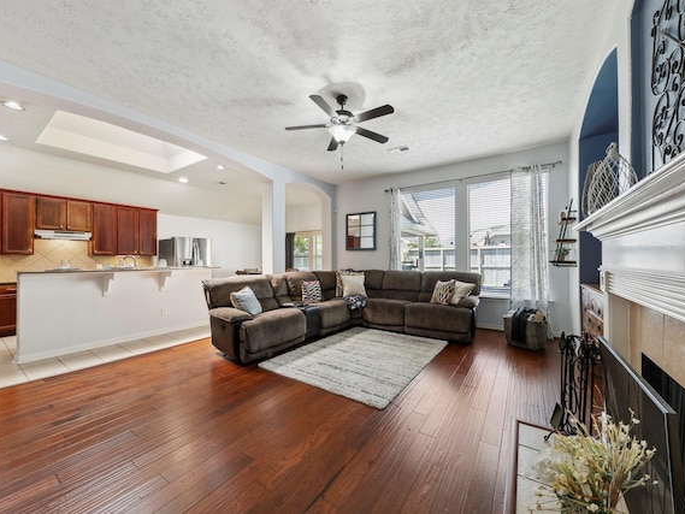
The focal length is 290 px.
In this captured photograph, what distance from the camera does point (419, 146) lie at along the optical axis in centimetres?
414

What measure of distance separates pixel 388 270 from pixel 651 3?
4.34m

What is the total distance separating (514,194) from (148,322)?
5.89 m

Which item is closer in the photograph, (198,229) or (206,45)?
(206,45)

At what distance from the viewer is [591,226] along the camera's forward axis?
1.87 m

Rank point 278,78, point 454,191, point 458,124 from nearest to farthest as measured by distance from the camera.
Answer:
1. point 278,78
2. point 458,124
3. point 454,191

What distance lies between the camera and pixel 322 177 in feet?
18.9

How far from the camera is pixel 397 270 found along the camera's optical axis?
5.37 meters

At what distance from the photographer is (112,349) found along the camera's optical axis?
3734 millimetres

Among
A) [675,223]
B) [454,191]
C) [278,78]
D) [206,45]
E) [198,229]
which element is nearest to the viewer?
[675,223]

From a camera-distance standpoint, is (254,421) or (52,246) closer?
(254,421)

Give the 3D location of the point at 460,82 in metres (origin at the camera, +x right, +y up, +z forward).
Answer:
(1.09, 1.61, 2.63)

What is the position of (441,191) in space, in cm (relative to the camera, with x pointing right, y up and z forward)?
(179, 117, 514)

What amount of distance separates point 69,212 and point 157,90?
13.0 feet

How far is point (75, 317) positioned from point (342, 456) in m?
3.94

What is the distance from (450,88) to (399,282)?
310 centimetres

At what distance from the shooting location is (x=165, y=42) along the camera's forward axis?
2.15m

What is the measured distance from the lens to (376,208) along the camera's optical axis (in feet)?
19.0

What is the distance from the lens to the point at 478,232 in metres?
4.79

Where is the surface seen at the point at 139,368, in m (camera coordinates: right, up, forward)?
(-2.21, -1.22, 3.10)

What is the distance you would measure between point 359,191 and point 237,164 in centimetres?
259

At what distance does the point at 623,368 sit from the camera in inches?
47.2

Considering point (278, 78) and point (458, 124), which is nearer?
point (278, 78)
